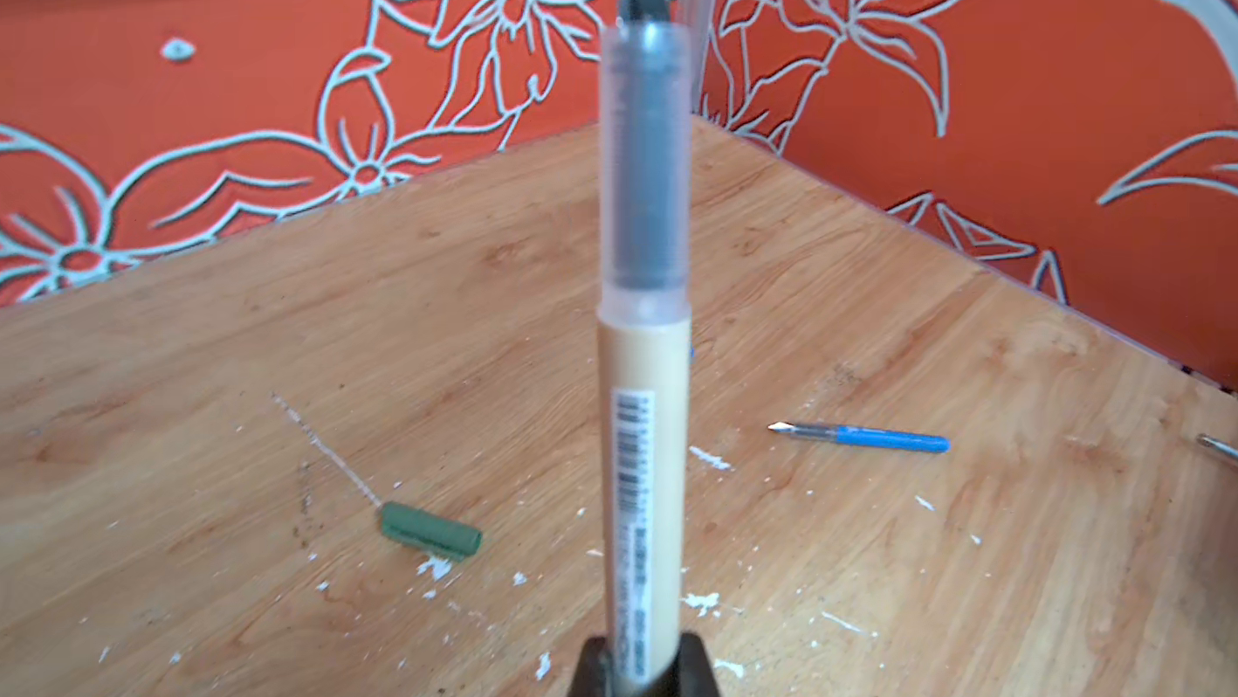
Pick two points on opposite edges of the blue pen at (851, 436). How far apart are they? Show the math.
Physical size ≈ 12.5 cm
Edge pixels: (768, 429), (950, 445)
Apparent size = sqrt((950 - 768)^2 + (445 - 429)^2) = 183 px
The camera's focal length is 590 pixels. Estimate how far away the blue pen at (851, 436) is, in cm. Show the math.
Depth = focal length * physical size / apparent size = 590 * 12.5 / 183 = 40.3 cm
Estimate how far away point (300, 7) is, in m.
0.49
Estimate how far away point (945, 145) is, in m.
0.65
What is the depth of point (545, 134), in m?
0.74
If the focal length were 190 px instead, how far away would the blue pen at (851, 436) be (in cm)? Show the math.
Depth = focal length * physical size / apparent size = 190 * 12.5 / 183 = 13.0 cm
